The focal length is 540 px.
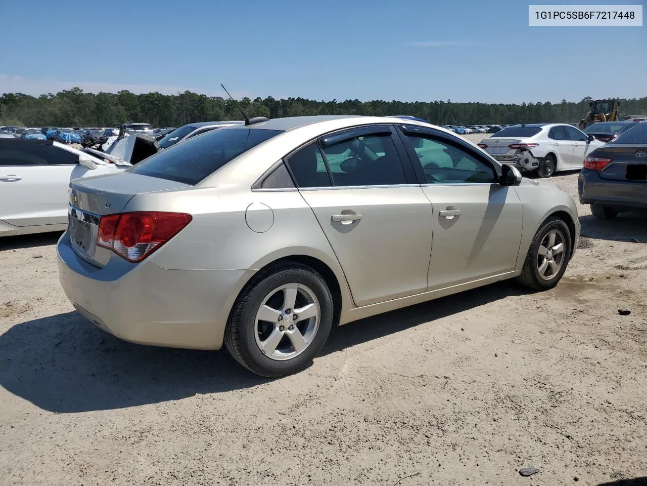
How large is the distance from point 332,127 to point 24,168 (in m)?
5.21

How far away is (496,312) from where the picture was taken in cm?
470

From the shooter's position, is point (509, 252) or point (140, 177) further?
point (509, 252)

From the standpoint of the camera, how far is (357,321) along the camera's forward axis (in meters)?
4.53

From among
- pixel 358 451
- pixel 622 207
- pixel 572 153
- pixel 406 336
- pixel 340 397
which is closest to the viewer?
pixel 358 451

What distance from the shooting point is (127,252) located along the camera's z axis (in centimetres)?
301

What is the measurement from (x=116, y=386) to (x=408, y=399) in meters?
1.79

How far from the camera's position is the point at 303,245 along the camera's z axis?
11.0 feet

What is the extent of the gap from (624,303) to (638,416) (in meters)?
2.14

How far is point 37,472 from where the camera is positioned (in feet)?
8.42

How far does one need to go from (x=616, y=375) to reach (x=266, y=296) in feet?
7.65

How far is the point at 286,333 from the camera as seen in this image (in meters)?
3.39

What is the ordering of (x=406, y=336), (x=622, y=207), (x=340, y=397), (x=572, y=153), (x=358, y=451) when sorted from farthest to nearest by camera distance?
(x=572, y=153), (x=622, y=207), (x=406, y=336), (x=340, y=397), (x=358, y=451)

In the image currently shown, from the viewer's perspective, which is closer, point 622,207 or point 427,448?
point 427,448

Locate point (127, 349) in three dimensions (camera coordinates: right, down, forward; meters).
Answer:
(-1.40, 0.76, 3.89)

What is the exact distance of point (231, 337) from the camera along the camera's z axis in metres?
3.22

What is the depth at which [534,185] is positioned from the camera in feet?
16.3

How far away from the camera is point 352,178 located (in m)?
3.79

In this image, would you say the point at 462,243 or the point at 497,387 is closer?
the point at 497,387

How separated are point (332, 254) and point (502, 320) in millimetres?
1824

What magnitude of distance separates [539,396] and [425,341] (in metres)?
0.98

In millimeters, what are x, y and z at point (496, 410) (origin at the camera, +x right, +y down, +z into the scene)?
(986, 955, 3100)

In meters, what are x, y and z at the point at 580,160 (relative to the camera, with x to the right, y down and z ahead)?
(7.63, -2.46, 16.17)
